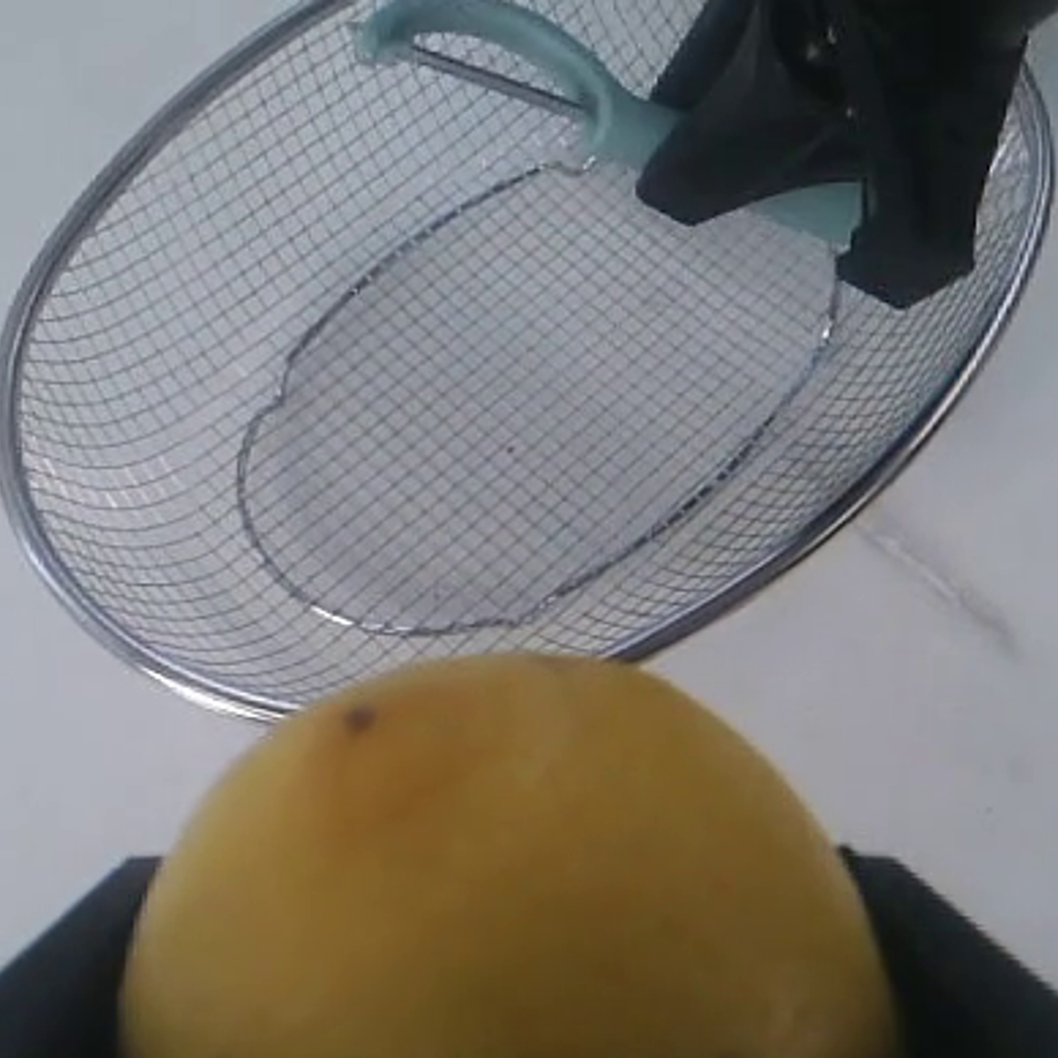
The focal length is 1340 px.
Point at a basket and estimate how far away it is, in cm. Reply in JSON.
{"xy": [372, 388], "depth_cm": 40.1}
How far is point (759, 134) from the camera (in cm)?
28.9
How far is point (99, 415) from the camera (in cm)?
36.6
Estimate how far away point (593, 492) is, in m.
0.39
